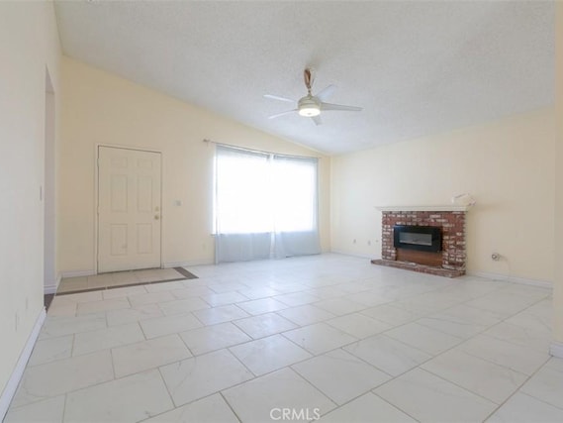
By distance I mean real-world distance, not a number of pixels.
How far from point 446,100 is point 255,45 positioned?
2.75m

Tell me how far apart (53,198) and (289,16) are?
364cm

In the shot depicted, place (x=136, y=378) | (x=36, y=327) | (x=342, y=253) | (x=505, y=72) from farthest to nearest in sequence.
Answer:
(x=342, y=253) > (x=505, y=72) > (x=36, y=327) > (x=136, y=378)

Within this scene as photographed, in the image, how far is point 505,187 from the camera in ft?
14.5

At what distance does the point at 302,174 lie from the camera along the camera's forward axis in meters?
7.16

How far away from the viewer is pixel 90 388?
5.85 ft

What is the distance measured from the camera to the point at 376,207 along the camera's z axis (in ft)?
20.3

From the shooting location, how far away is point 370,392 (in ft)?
5.54

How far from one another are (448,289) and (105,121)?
5846 mm

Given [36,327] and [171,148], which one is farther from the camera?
[171,148]

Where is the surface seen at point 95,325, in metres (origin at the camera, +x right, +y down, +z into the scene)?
(-1.67, 1.03, 2.77)

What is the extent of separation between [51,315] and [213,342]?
1834 millimetres

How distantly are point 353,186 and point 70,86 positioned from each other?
5.68m

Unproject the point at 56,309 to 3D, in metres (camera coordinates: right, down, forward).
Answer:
(-2.34, 1.03, 3.22)

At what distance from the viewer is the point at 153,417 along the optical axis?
1.52 meters

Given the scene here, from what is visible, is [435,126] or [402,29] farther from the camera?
[435,126]

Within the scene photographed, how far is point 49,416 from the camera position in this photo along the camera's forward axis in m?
1.55

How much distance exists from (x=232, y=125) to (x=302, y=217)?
2619mm

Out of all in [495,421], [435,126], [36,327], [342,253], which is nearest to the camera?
[495,421]

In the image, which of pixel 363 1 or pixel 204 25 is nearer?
pixel 363 1

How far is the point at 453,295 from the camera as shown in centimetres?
364

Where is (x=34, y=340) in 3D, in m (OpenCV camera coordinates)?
(-1.91, 1.00, 2.39)

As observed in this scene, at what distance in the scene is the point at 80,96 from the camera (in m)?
4.84
